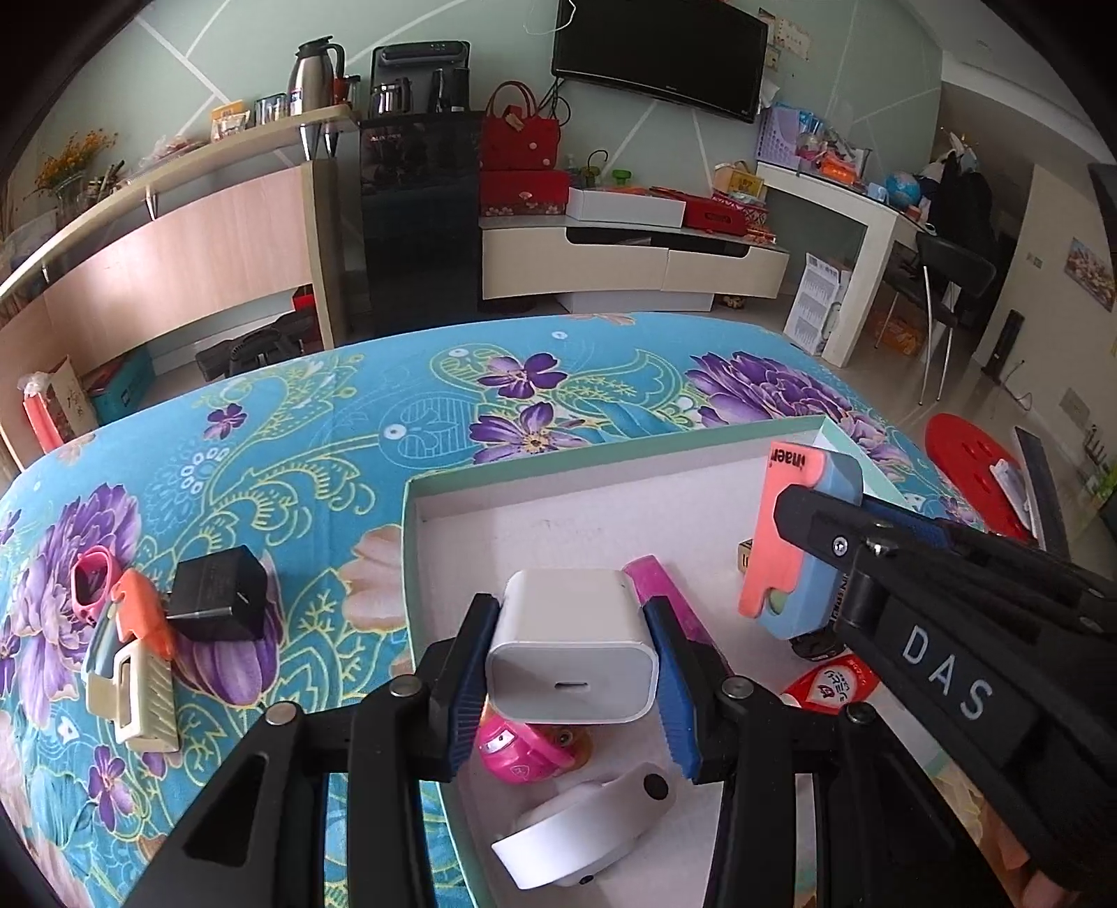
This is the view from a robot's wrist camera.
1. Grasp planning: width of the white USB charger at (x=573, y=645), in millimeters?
That'd be about 38 mm.
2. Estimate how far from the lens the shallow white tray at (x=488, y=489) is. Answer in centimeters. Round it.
Roughly 22 cm from the viewpoint.
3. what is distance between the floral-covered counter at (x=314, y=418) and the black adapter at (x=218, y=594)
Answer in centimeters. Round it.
Somewhere around 16 cm.
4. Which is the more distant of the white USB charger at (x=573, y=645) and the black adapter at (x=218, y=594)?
The black adapter is more distant.
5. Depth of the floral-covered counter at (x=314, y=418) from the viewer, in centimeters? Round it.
It's roughly 27 cm from the lens.
